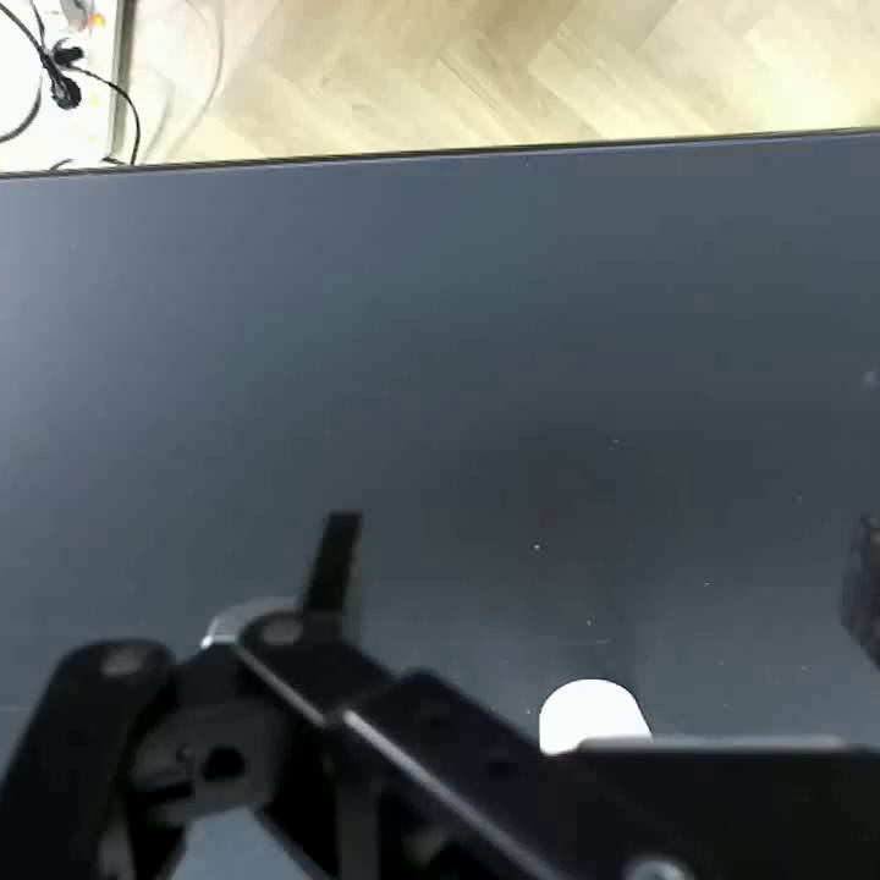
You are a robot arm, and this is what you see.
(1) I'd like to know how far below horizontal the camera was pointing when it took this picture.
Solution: About 66°.
